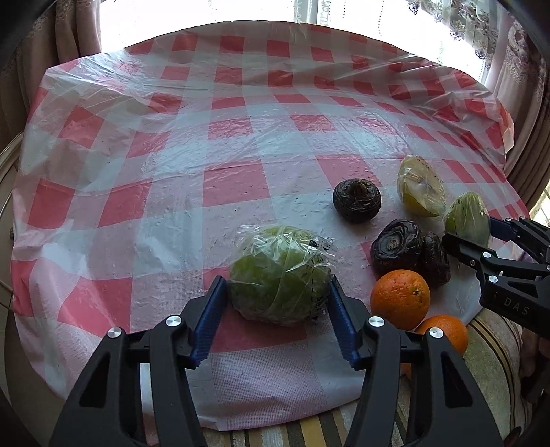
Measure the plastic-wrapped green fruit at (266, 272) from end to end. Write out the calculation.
Actual span ≈ 5.1 cm
Endpoints: (230, 267), (327, 282)
Span in the image = √((327 - 230)² + (282 - 267)²) = 98 px
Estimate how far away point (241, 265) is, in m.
0.107
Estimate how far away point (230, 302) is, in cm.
12.1
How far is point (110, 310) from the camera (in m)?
0.107
